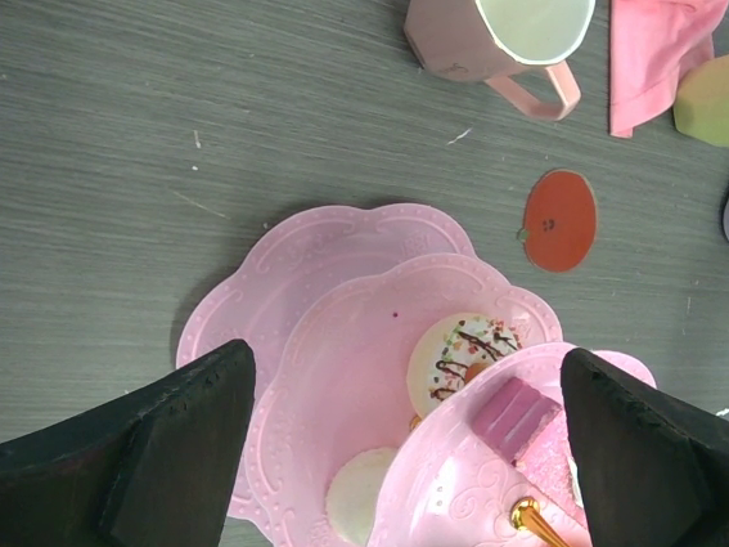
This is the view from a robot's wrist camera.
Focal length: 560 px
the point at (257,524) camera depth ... 0.394 metres
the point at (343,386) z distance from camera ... 0.296 metres
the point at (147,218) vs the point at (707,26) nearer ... the point at (147,218)
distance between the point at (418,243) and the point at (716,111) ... 0.282 metres
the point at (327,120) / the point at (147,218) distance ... 0.132 metres
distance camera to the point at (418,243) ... 0.402 metres
